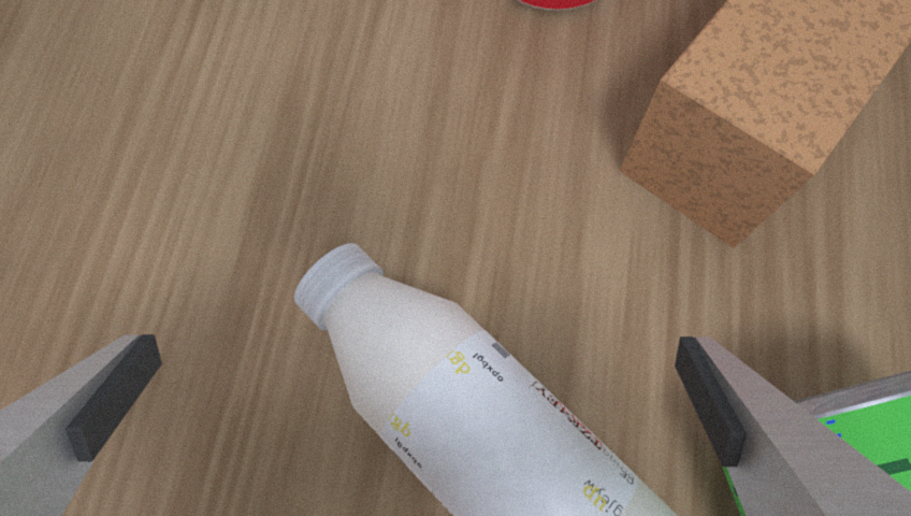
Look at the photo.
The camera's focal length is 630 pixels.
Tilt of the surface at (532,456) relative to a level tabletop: 9 deg
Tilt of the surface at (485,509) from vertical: 50 deg
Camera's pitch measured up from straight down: 19 deg
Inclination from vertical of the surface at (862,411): 71 deg
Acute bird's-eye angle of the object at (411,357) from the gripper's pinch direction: 45 deg
